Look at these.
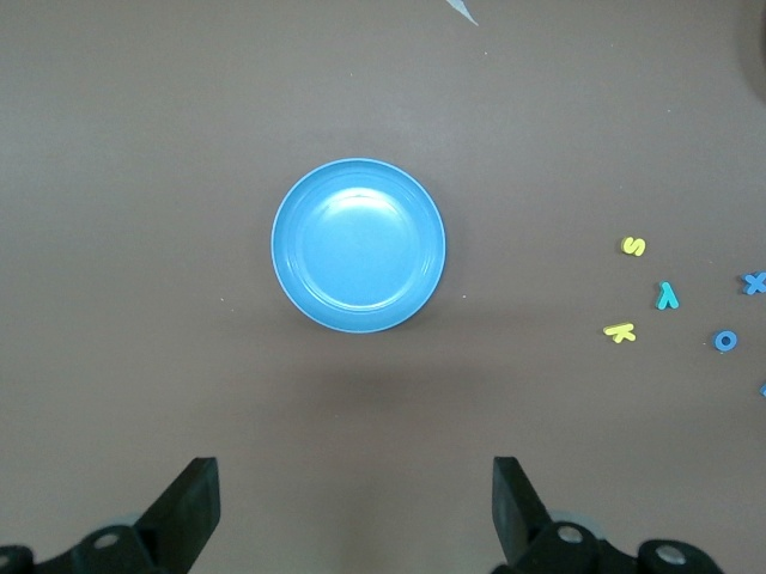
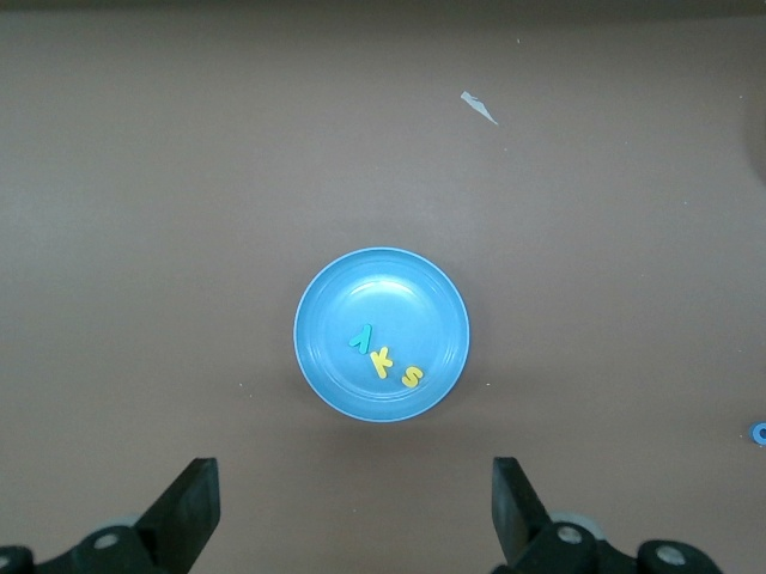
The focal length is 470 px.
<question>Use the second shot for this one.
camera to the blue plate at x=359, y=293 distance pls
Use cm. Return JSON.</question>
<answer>{"estimate_cm": 53.9}</answer>
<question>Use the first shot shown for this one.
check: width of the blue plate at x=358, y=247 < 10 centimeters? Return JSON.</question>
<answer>{"estimate": false}</answer>
